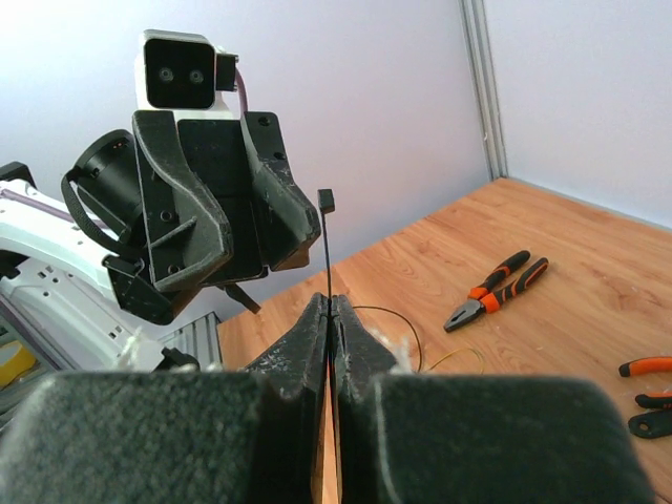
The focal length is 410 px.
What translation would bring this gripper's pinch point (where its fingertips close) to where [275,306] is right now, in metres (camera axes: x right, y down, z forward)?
(-0.108, 0.094, 0.666)

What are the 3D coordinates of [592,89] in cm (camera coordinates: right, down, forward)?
(41.8, -25.7, 65.0)

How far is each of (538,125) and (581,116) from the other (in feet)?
0.351

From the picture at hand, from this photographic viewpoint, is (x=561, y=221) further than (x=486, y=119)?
No

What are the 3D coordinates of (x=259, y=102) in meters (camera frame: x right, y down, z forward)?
(-0.134, -0.269, 0.745)

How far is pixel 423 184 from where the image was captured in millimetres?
919

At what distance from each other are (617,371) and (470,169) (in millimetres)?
585

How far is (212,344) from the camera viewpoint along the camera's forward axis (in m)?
0.781

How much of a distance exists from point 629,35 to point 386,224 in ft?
1.715

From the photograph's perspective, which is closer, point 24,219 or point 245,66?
point 24,219

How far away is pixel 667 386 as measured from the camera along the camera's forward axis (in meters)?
0.428

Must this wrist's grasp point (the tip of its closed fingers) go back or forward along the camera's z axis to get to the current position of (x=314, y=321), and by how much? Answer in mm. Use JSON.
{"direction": "back", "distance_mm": 37}

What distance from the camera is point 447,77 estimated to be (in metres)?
0.845

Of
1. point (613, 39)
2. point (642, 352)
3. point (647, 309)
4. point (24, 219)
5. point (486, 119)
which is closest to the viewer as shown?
point (24, 219)

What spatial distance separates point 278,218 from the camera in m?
0.207

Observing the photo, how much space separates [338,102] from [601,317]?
1.868 feet

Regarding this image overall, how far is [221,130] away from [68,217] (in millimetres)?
237

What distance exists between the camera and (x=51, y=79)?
24.82 inches

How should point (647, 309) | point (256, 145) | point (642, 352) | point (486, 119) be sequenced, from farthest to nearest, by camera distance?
point (486, 119), point (647, 309), point (642, 352), point (256, 145)

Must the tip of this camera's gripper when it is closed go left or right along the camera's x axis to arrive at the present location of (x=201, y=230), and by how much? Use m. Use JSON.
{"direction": "left", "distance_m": 0.052}

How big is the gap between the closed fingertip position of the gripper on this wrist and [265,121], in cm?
14.4

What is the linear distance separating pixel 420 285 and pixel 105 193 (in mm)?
535

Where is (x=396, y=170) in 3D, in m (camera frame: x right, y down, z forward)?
(0.137, -0.170, 0.884)

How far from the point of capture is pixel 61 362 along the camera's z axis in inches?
31.69

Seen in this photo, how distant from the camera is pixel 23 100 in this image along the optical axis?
2.063 ft

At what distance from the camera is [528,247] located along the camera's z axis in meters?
0.694

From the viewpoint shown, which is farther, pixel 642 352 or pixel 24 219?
pixel 642 352
